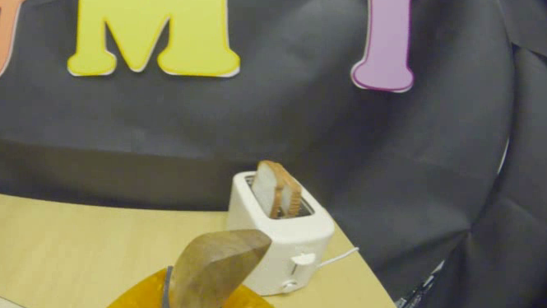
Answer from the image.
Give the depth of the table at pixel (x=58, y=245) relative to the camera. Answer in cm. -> 38.3cm or so.
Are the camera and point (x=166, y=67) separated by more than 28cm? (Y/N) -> Y
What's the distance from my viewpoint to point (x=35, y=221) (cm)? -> I'd say 42.4cm.
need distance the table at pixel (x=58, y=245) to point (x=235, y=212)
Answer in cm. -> Approximately 37.4cm.
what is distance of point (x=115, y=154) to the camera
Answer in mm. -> It's roughly 501mm from the lens.
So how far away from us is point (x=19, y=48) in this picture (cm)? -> 36.7cm or so.
